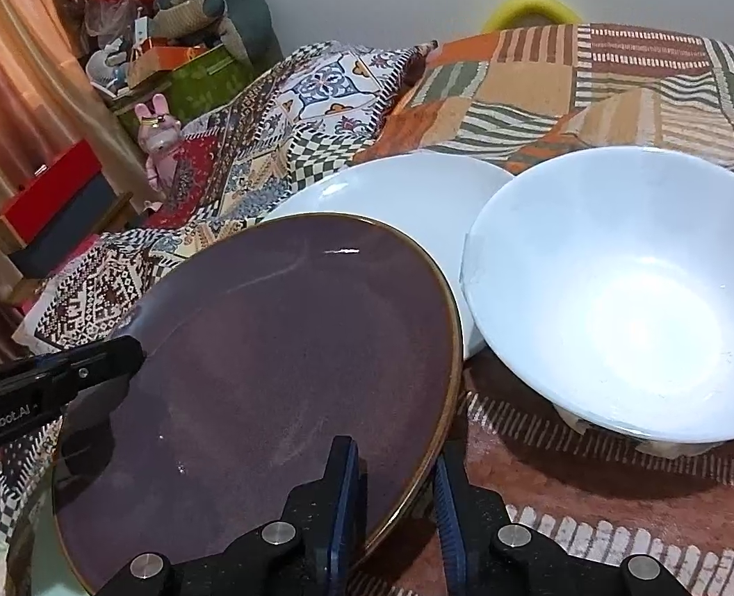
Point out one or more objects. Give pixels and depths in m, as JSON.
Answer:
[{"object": "white bowl", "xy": [653, 297], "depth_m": 0.161}]

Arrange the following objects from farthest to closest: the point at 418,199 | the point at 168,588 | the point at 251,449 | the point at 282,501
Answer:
the point at 418,199, the point at 251,449, the point at 282,501, the point at 168,588

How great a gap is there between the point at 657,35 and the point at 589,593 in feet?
2.324

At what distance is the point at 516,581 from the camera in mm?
61

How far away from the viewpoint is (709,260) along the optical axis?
0.469 ft

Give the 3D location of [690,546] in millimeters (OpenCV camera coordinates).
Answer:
(99, 72, 86)

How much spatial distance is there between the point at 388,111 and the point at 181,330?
19.06 inches

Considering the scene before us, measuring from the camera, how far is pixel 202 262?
0.227 m

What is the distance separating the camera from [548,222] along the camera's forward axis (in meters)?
0.178

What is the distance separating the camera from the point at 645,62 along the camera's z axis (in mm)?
428

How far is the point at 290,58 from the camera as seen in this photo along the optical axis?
2.471 ft

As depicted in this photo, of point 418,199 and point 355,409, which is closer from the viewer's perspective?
point 355,409

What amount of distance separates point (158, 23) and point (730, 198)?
1.774 meters

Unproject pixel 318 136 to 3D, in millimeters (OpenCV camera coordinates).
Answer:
(-67, -221, 556)

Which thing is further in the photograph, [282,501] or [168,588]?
[282,501]

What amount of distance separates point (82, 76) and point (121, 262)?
1.208m

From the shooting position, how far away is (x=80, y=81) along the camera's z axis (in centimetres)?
118.4

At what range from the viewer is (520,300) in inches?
6.37
